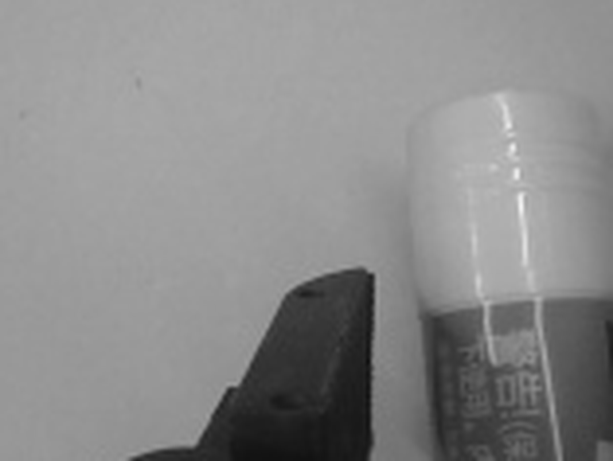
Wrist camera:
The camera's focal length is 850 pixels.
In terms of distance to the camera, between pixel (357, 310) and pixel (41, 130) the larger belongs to pixel (41, 130).
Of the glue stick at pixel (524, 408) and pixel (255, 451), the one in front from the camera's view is pixel (255, 451).
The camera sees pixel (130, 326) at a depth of 14.1 cm.
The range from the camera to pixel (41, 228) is 15.1 cm.
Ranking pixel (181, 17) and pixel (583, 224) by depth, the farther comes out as pixel (181, 17).
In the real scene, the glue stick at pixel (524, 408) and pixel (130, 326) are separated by 7.2 cm, point to point.
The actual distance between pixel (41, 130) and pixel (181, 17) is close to 3.1 cm.
